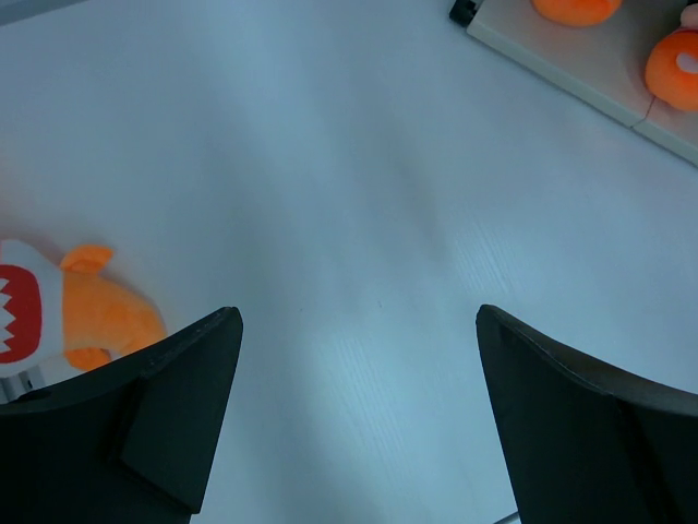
Horizontally, the orange toothy plush at (63, 310) is offset from the gripper to the left.
The orange toothy plush at (63, 310) lies ahead of the gripper tips, along the gripper axis, by 12.4 cm.
